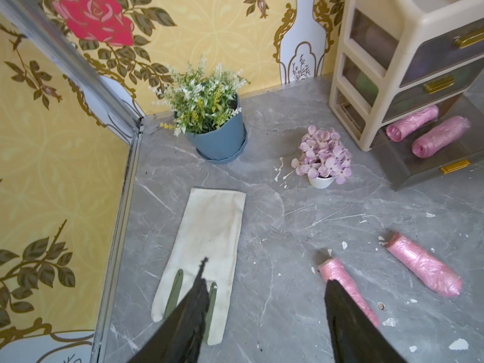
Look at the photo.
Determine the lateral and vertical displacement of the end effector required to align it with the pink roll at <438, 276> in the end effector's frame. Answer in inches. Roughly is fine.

right 10 in, down 7 in

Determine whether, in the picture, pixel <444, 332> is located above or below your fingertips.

below

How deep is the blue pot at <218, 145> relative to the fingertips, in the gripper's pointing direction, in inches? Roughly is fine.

13 in

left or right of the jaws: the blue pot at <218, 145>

left

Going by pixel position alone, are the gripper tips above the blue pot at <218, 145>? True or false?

false

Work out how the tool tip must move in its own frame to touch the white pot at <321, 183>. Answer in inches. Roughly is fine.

right 4 in, down 4 in, forward 11 in

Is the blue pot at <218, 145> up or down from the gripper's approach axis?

down

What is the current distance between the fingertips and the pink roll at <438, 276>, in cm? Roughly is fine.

35 cm

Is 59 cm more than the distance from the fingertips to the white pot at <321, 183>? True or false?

true

